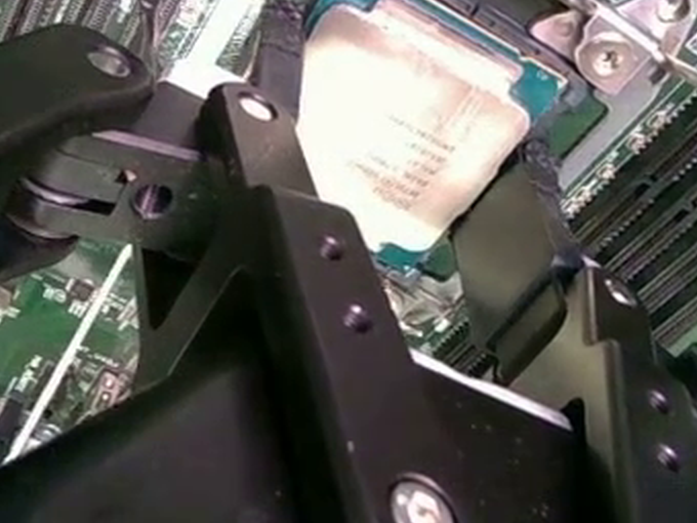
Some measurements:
(1) Report the depth value at the cpu seen at (415,128). [centimeters] Format: JSON
Solution: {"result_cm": 14}
(2) Of the spot at (97,403) and the spot at (609,495), which sits deeper in the scene? Format: JSON
Solution: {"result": "spot at (97,403)"}
(3) i need the depth for the spot at (642,150)
[centimeters] Format: JSON
Solution: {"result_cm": 15}
(4) Please determine how far apart the cpu seen at (415,128) and the spot at (3,87) are. [centimeters] Format: JSON
Solution: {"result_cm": 7}
(5) how far is the spot at (353,275) from the spot at (642,150) in real life
[centimeters] Format: JSON
Solution: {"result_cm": 9}
(6) Give the depth of the spot at (3,87) relative to the camera. [centimeters] Format: JSON
Solution: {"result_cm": 9}
(7) Find the depth of the spot at (370,279). [centimeters] Format: JSON
Solution: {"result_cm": 8}
